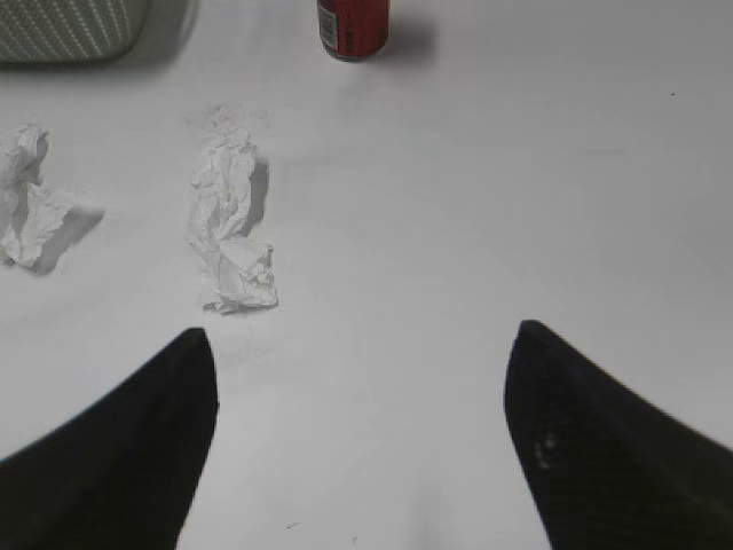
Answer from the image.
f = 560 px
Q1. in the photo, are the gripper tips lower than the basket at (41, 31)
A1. Yes.

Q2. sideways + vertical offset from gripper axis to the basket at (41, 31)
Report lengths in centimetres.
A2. Go 22.3 centimetres to the left and 5.1 centimetres up.

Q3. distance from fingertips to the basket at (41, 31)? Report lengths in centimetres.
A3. Estimated at 41.0 centimetres.

